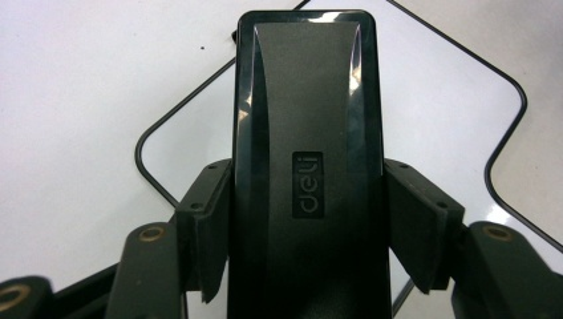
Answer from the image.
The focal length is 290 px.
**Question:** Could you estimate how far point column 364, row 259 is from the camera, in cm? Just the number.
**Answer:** 7.9

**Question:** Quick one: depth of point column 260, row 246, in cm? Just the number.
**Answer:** 8.0

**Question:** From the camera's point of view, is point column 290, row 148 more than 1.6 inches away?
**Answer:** Yep

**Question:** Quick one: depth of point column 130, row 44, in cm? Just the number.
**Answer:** 19.2

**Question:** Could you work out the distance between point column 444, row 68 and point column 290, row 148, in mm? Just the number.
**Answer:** 165

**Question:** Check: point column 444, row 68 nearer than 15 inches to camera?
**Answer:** Yep

